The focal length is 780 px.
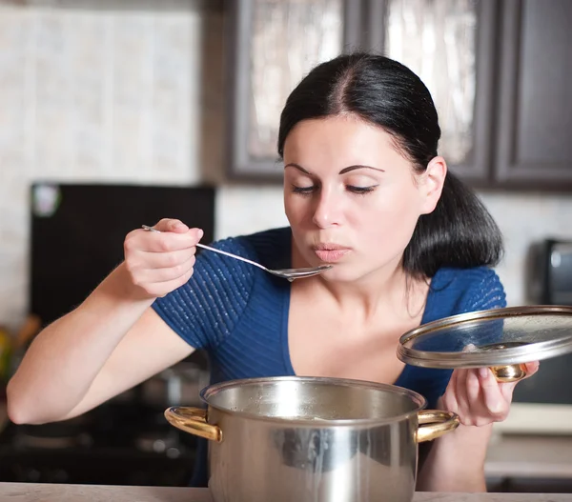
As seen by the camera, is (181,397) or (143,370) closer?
(143,370)

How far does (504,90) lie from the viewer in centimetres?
223

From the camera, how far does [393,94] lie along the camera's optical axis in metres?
1.11

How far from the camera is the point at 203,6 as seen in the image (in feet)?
7.80

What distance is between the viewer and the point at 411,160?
1.13 metres

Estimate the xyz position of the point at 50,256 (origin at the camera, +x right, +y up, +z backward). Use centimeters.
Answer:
(-76, -2, -251)

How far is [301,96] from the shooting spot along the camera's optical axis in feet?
3.68

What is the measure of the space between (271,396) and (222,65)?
71.1 inches

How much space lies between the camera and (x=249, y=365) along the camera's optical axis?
1.26 m

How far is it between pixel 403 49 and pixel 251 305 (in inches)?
47.4

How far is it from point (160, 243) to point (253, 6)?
1484 millimetres

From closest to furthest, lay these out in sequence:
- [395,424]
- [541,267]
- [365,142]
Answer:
[395,424], [365,142], [541,267]

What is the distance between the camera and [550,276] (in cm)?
229

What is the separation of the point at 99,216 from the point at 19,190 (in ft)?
0.90

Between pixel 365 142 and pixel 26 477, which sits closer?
pixel 365 142

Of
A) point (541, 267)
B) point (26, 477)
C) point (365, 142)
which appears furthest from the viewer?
point (541, 267)

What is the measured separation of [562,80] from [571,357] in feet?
2.59

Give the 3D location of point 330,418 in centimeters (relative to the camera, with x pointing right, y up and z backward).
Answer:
(5, -19, -87)

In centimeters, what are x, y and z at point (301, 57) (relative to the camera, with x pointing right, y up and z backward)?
(4, 55, -223)

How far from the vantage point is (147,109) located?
2492 millimetres

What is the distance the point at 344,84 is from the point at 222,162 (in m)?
1.39

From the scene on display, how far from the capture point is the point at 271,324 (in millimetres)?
1269

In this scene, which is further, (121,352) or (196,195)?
(196,195)
